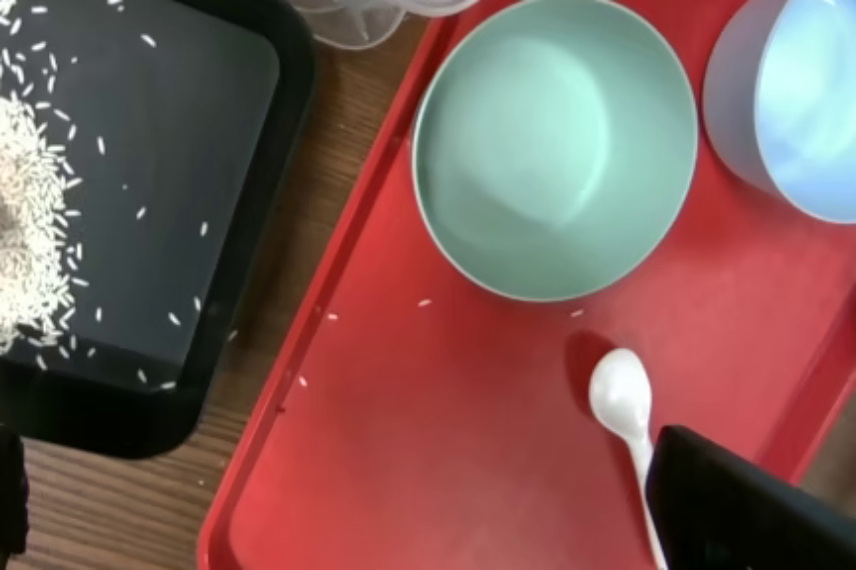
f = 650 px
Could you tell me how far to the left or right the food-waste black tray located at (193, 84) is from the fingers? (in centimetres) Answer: 6.1 cm to the left.
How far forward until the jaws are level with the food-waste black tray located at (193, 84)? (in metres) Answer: 0.193 m.
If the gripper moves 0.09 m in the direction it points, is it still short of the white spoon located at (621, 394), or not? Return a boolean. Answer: True
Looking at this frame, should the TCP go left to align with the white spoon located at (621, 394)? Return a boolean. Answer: False
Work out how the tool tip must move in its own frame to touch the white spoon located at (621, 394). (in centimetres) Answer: 13.9 cm to the right, 14.1 cm down, 17.9 cm forward.
